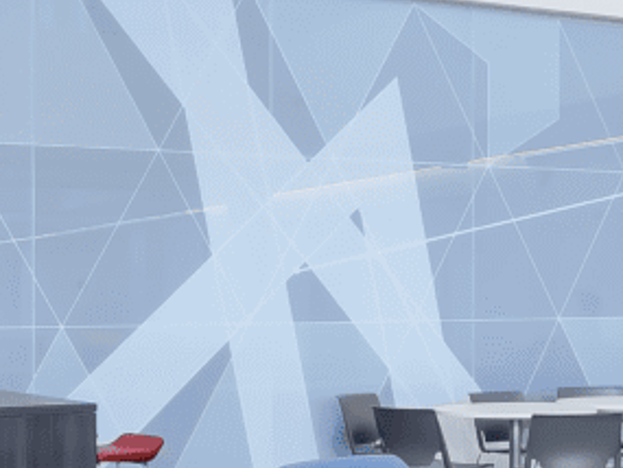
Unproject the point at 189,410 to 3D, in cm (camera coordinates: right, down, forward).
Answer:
(-74, 107, 807)

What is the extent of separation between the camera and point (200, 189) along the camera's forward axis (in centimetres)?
814

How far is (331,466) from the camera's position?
12.3 feet

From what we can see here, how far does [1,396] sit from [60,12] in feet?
8.80

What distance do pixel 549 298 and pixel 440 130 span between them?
4.80ft

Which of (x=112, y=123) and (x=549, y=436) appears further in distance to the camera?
(x=112, y=123)

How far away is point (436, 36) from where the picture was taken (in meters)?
9.02

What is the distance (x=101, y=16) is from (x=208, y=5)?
704 mm

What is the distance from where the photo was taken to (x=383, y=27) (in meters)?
8.85

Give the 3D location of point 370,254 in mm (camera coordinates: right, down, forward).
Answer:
(386, 136, 8696)

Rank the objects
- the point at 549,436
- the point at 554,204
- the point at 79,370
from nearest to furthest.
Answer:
the point at 549,436 < the point at 79,370 < the point at 554,204

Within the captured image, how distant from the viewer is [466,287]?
9034mm

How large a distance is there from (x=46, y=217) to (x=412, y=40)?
280 centimetres

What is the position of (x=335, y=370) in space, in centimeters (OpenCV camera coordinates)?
(15, 88, 857)

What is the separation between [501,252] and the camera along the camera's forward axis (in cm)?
917

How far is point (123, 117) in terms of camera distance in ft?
26.0

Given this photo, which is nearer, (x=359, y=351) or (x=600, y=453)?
(x=600, y=453)

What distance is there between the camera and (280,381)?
27.5 feet

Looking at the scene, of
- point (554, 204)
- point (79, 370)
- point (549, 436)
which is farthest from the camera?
point (554, 204)

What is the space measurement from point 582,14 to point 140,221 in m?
3.70

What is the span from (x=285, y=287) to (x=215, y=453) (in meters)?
1.12

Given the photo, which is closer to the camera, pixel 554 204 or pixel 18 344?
pixel 18 344

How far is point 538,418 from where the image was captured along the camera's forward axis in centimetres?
645
